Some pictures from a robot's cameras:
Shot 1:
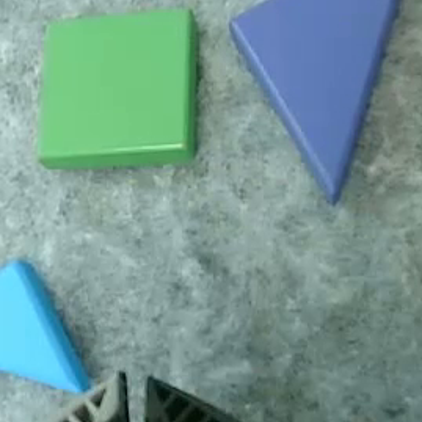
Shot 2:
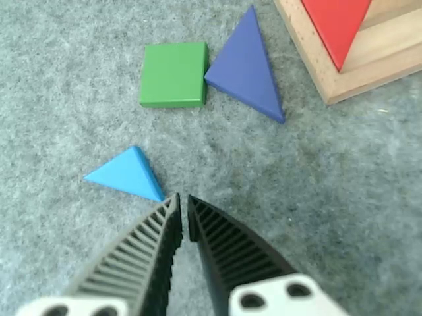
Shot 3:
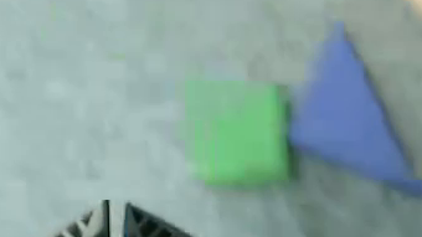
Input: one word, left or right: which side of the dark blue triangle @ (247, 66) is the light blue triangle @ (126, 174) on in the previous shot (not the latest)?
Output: Left
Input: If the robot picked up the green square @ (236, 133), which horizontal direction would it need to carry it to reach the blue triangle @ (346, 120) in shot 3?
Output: Right
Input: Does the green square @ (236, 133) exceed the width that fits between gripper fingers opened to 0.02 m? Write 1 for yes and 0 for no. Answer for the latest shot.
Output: 1
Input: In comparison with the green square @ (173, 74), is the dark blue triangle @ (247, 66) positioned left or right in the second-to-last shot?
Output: Right
